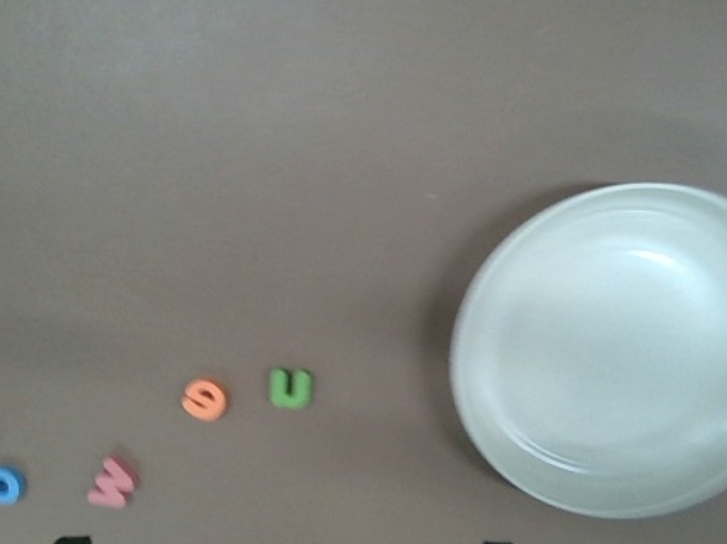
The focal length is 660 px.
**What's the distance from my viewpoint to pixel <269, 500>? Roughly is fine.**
42 centimeters

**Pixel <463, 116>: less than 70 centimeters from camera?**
Yes

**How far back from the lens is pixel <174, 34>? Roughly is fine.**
38 centimeters

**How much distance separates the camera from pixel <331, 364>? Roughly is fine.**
41 centimeters

